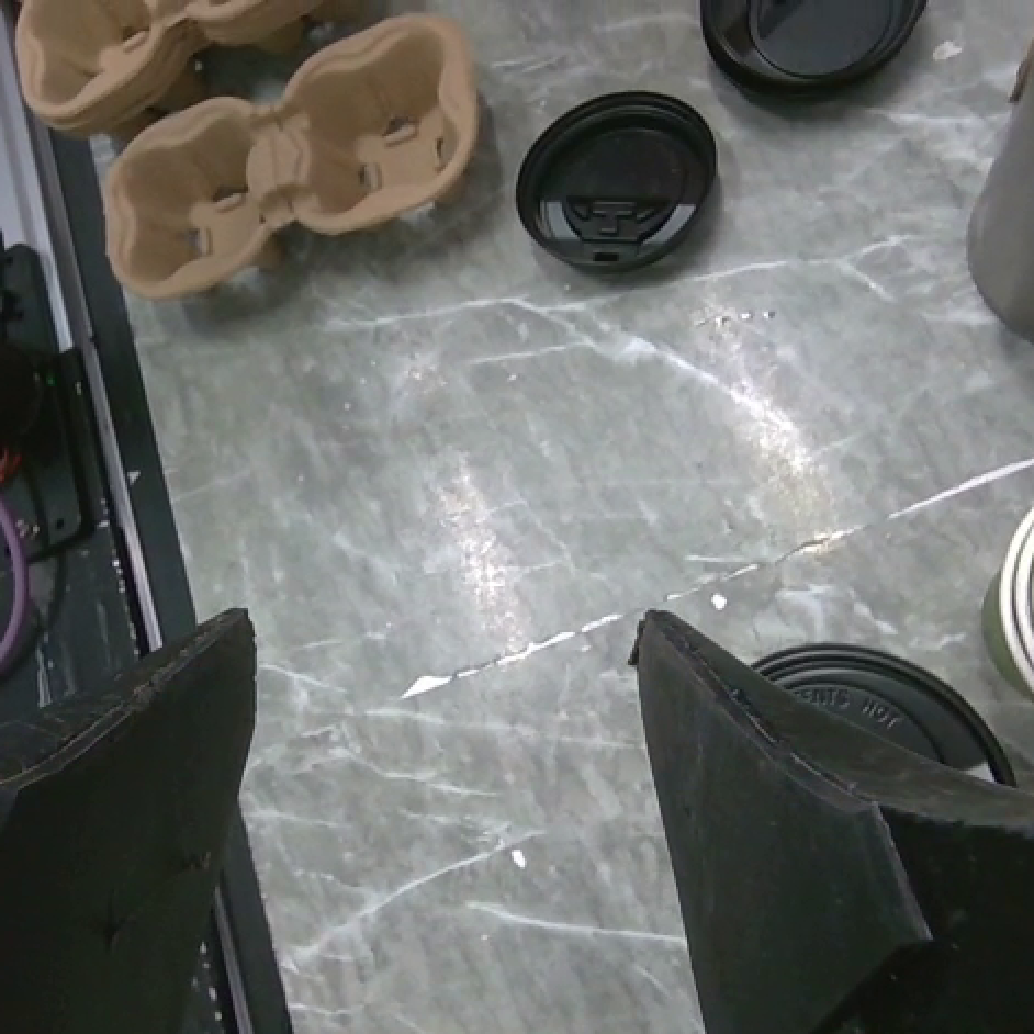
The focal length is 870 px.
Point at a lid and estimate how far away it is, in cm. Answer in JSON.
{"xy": [620, 176], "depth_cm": 40.6}
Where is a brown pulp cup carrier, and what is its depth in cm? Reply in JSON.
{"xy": [369, 132], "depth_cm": 46.1}
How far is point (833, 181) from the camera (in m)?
0.379
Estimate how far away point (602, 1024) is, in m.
0.357
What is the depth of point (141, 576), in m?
0.478
